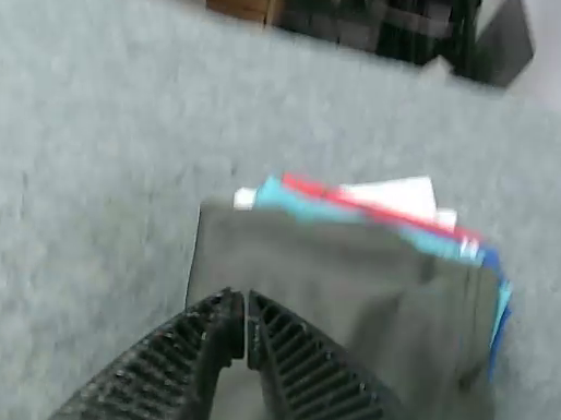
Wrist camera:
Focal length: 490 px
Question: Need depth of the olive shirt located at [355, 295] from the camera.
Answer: 0.298 m

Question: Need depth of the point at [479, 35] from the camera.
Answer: 1.455 m

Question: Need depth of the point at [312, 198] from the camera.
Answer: 0.361 m

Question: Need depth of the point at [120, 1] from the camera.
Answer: 0.477 m

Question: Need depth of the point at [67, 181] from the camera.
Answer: 0.380 m

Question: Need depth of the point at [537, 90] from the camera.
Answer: 1.101 m

